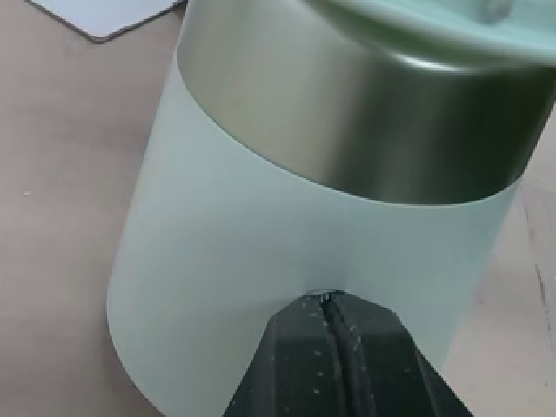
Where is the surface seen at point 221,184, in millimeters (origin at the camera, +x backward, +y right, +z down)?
(-97, -8, -3)

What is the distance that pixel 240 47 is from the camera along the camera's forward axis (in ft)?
0.294

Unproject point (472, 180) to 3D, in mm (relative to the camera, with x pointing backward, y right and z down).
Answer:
(-93, 28, -4)

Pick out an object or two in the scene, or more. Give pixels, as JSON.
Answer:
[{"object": "silver band", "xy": [357, 81]}]

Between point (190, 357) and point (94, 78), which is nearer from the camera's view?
point (190, 357)

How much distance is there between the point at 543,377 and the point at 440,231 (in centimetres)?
9.3

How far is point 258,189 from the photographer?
9.4 cm

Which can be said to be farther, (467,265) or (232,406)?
(467,265)

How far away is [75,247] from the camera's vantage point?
0.165 m

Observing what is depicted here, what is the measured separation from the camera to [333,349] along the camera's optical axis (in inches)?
3.07

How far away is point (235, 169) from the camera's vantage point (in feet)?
0.310

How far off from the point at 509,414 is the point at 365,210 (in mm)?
94

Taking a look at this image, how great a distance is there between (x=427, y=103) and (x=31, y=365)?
0.338 feet

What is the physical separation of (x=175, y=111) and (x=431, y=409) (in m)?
0.060

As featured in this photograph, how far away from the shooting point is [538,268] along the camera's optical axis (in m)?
0.194

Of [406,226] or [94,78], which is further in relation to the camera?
[94,78]

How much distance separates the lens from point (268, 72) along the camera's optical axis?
0.289 ft

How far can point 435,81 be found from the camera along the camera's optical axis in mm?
83
